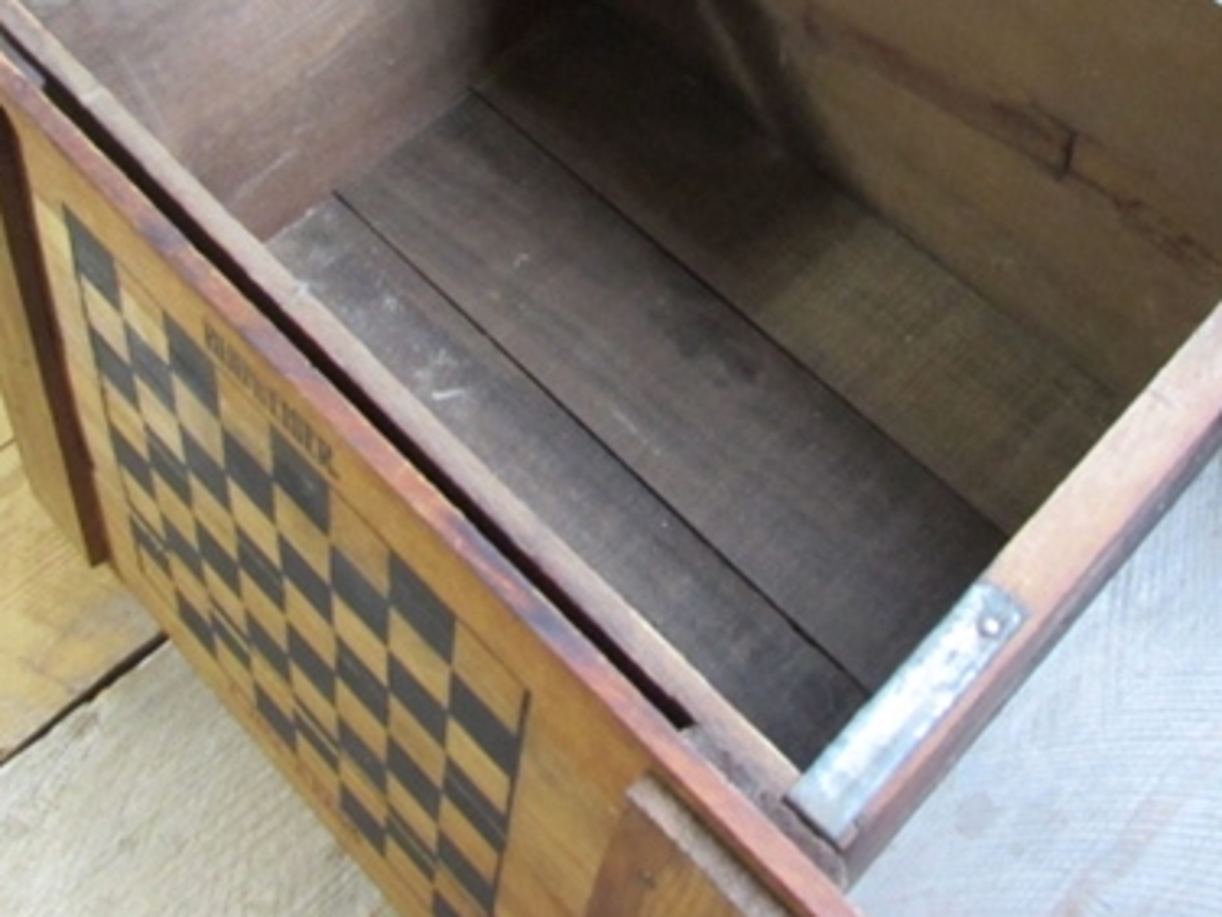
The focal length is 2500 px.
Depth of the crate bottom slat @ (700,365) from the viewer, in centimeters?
about 97.8cm
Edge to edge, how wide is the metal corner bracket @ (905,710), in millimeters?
about 18mm
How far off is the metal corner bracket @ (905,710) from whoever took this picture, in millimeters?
about 689mm
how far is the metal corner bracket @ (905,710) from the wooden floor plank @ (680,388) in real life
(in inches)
about 11.7in
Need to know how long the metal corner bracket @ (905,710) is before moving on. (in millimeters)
about 84mm
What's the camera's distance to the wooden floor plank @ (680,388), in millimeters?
about 972mm
